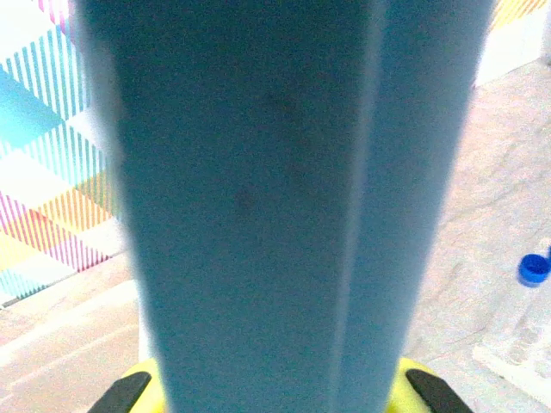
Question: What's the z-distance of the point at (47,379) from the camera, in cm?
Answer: It's roughly 51 cm from the lens.

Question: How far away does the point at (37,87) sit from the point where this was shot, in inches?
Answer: About 16 in from the camera.

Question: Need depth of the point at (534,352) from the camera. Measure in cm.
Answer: Roughly 31 cm.

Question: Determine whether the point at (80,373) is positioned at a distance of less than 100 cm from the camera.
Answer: Yes.

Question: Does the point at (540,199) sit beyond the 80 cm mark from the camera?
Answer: No.

